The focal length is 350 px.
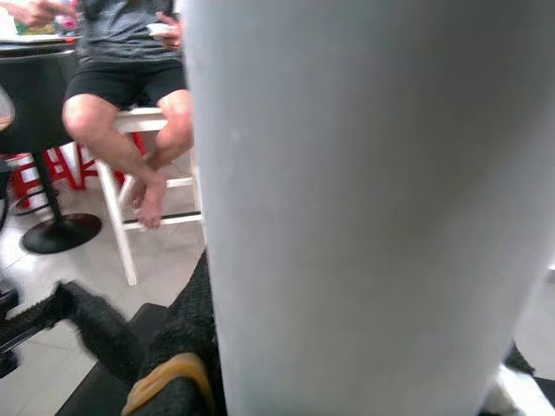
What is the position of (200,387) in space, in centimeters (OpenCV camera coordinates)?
(-1.4, 3.3, 6.2)

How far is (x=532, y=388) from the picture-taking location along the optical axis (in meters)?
0.064

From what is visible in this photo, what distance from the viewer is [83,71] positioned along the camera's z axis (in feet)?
3.364

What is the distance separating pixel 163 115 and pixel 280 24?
1.129 meters

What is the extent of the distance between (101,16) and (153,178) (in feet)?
1.607

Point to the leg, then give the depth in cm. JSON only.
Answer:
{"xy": [372, 209], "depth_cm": 4.3}

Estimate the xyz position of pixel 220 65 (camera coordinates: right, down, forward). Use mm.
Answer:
(-7, -17, 42)

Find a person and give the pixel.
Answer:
(130, 95)

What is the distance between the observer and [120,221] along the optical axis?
112.4cm

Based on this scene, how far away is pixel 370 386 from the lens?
5.8cm

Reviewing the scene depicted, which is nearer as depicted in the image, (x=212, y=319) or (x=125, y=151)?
(x=212, y=319)

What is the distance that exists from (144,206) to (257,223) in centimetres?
119.4

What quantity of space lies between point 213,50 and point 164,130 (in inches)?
43.77

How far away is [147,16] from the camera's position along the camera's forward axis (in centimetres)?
98.3

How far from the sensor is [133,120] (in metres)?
1.067

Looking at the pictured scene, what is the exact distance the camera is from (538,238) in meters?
0.046

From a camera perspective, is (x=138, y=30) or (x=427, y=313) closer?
(x=427, y=313)

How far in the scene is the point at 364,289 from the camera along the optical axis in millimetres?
49

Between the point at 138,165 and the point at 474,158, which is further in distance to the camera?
the point at 138,165
